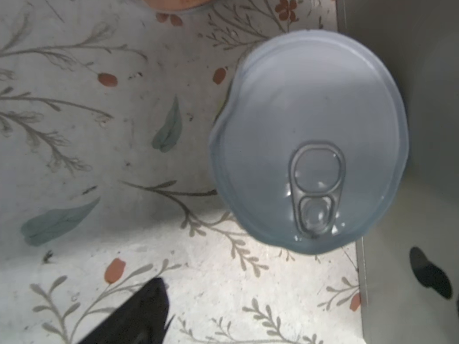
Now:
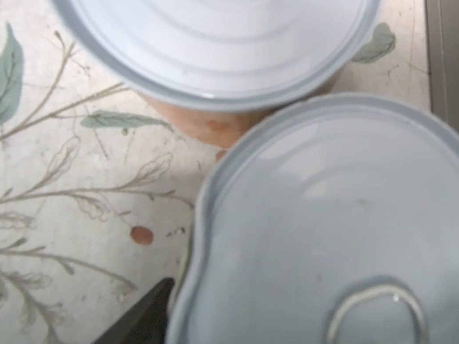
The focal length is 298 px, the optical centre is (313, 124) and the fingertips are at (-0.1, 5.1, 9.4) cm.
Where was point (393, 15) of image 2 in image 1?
out of view
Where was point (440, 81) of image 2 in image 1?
out of view
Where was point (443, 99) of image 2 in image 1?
out of view
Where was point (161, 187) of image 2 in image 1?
[114, 42]
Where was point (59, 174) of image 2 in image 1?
[23, 35]
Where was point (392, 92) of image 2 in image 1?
out of view
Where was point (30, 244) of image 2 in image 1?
[17, 91]
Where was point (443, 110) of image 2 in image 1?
out of view
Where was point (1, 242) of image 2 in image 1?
out of view
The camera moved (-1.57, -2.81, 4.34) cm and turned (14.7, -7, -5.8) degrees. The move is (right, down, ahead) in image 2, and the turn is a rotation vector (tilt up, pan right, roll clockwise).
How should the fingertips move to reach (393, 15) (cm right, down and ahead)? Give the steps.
Match in image 1: out of view, so can't triangulate
Depth by eye ~ 14.4 cm
Right of the camera ~ 3.9 cm
Down from the camera ~ -4.9 cm
Offset = (right, down, depth) - fingertips = (3.9, -4.9, 14.4) - (-0.1, 5.1, 9.4) = (4.0, -10.0, 5.0) cm
Is that point where the fingertips would close? no
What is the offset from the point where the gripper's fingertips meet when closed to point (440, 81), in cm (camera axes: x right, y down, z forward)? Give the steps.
Match in image 1: out of view, so can't triangulate
Depth by eye ~ 13.3 cm
Right of the camera = (x - centre x) * depth / focal length = (440 - 313) * 13.3 / 298 = 5.7 cm
Down from the camera = (y - centre y) * depth / focal length = (81 - 124) * 13.3 / 298 = -1.9 cm
Offset = (right, down, depth) - fingertips = (5.7, -1.9, 13.3) - (-0.1, 5.1, 9.4) = (5.8, -7.0, 3.9) cm
Is that point where the fingertips would close? no
